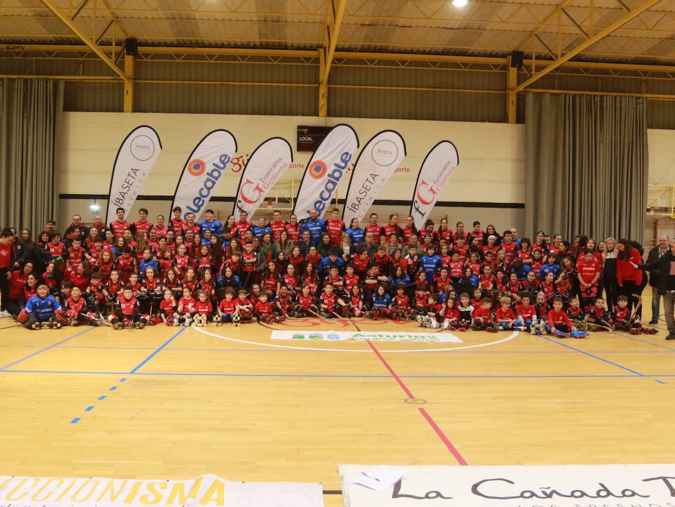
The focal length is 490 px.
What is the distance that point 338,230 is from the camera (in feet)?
41.0

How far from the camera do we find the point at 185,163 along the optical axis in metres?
16.6

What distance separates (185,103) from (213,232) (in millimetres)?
8100

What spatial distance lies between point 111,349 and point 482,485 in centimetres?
557

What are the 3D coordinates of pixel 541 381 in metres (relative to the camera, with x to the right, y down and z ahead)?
(2.39, 1.50, 5.81)

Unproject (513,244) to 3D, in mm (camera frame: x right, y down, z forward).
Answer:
(4166, -204, 11728)

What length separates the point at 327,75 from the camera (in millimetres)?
16778

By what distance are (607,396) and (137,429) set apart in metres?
4.66

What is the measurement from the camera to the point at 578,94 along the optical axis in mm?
18568

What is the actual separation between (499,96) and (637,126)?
5336mm

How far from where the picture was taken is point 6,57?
17390 millimetres

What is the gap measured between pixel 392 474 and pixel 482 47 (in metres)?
17.4

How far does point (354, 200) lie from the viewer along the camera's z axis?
48.6 feet

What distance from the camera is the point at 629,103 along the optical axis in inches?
740

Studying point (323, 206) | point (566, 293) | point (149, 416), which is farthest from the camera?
point (323, 206)

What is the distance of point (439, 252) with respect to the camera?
1182 centimetres

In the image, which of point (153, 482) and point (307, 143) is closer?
point (153, 482)

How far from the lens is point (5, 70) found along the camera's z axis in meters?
17.4

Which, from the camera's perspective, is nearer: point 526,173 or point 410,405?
point 410,405

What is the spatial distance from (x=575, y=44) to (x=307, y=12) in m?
9.60

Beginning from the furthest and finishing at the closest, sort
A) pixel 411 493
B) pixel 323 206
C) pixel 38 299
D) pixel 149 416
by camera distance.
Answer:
pixel 323 206 → pixel 38 299 → pixel 149 416 → pixel 411 493

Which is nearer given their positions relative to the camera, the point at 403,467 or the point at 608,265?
the point at 403,467

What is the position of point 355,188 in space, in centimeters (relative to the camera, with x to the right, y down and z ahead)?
(53, -196, 1477)
